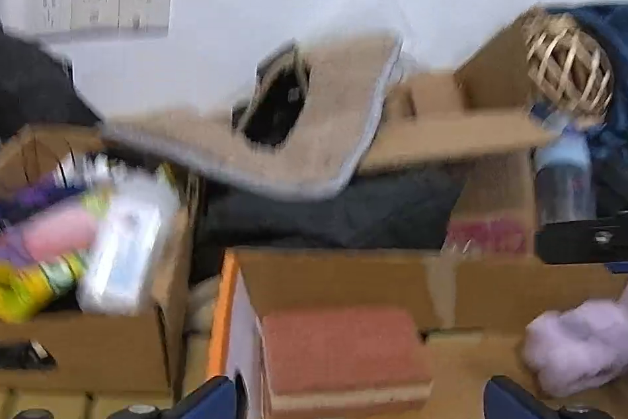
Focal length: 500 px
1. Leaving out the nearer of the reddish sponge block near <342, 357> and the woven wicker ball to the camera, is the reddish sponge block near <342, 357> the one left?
No
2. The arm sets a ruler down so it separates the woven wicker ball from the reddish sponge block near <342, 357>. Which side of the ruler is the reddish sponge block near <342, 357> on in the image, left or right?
Left
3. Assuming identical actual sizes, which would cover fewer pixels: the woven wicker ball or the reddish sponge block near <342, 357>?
The woven wicker ball
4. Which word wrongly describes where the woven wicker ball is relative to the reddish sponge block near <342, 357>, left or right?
Left
